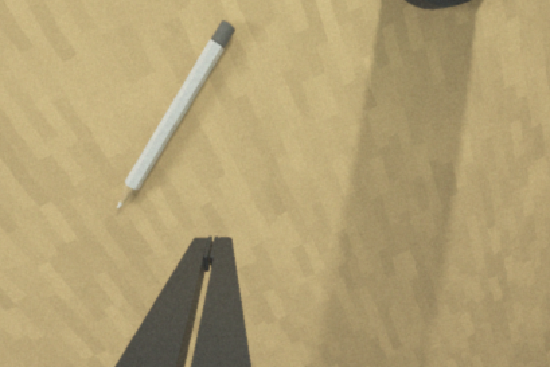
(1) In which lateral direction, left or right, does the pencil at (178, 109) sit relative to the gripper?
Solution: My answer: left.
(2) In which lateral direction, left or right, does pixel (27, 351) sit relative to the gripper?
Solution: My answer: left.
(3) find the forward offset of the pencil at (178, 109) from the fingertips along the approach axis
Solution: I'd say 0.114 m.
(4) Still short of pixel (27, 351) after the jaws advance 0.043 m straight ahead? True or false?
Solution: true
